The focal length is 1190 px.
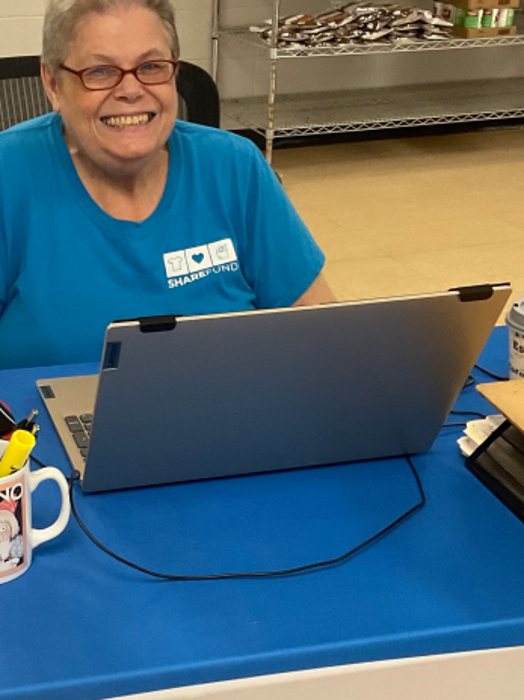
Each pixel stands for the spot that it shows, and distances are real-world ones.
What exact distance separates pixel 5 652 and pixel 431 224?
3894 millimetres

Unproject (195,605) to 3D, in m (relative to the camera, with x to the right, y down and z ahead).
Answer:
(-0.07, 0.25, 1.16)

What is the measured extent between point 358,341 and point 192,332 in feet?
0.60

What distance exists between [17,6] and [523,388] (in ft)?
13.7

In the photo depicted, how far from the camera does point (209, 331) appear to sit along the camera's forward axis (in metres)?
1.15

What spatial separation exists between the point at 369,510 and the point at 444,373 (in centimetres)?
17

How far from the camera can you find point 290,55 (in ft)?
16.7

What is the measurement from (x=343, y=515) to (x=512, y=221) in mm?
3700

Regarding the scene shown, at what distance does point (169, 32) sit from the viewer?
69.4 inches

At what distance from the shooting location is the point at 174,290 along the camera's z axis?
1848 mm

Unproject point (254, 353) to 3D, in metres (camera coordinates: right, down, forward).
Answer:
(-0.01, 0.00, 1.19)

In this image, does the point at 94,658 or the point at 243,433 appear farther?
the point at 243,433

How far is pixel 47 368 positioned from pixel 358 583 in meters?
0.62

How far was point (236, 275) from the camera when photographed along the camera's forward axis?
1.90 metres

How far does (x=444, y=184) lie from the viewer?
5328 mm

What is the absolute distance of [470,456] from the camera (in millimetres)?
1436

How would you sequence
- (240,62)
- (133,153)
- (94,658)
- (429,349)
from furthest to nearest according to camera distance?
(240,62) → (133,153) → (429,349) → (94,658)

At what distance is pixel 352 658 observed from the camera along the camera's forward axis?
1.13 meters

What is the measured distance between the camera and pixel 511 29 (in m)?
5.60

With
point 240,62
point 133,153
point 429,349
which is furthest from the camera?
point 240,62

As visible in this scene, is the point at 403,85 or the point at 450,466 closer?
the point at 450,466

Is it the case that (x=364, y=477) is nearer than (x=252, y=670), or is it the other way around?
(x=252, y=670)

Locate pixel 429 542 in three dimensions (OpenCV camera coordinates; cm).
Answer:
(18, 21, 129)
